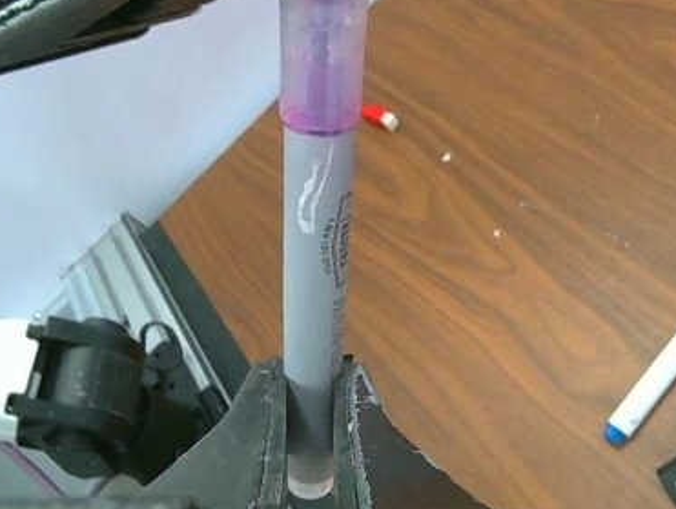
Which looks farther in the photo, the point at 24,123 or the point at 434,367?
the point at 24,123

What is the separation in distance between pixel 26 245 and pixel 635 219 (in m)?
0.56

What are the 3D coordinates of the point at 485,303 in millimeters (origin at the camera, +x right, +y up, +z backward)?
(95, -32, -464)

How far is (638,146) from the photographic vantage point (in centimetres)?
46.4

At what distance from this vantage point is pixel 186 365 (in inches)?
22.80

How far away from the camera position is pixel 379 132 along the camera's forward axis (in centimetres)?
60.4

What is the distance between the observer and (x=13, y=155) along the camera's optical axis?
0.66 metres

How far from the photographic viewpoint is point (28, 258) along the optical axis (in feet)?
2.35

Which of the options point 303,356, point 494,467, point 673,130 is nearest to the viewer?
point 303,356

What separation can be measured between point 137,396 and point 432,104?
324mm

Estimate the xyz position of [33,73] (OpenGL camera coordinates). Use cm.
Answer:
(-26.6, 15.7, -62.4)

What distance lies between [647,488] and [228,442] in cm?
32.5

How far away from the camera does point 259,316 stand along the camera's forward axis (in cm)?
56.8

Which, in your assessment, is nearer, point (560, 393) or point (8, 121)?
point (560, 393)

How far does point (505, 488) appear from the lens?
0.40m

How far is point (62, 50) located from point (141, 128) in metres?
0.59

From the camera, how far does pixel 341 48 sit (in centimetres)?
9.8

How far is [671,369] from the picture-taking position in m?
0.38

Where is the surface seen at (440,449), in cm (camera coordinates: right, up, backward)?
(6.1, -11.8, -42.8)

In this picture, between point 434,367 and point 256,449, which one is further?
point 434,367

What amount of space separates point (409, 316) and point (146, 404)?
187 millimetres

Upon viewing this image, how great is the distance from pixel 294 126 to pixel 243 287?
0.50 meters

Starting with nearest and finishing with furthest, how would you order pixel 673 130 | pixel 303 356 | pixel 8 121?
pixel 303 356
pixel 673 130
pixel 8 121
